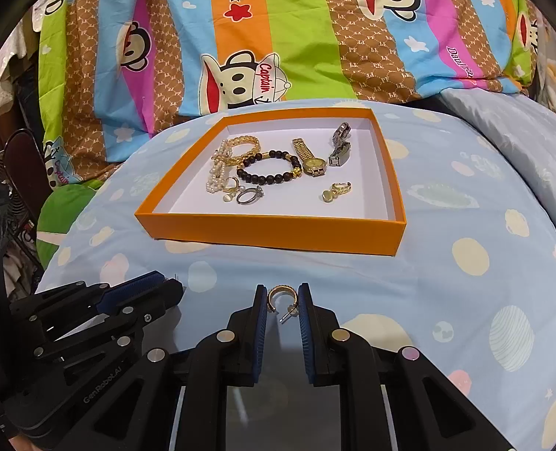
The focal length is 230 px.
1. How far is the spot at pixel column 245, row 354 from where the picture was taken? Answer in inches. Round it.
approx. 3 in
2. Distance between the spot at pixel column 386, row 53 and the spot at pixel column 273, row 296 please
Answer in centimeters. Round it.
approx. 55 cm
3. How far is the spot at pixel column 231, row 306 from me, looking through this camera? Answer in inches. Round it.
approx. 5 in
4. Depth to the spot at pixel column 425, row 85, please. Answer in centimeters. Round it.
approx. 33 cm
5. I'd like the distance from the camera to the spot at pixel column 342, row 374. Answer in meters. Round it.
approx. 0.06 m
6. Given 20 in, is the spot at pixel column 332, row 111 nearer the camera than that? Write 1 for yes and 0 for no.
1
